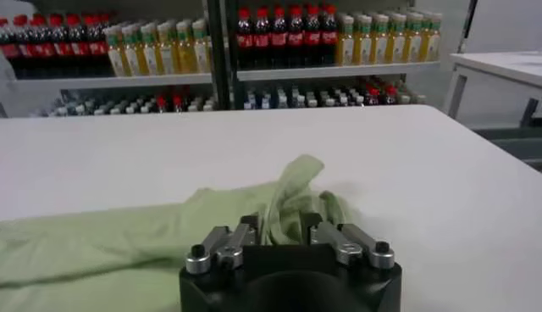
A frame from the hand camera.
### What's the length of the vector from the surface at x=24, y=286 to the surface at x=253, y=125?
34.9 cm.

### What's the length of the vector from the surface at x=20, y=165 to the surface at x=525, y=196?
63.8 cm.

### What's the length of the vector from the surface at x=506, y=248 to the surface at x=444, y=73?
134.0 cm.

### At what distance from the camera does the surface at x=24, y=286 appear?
22.4 cm.

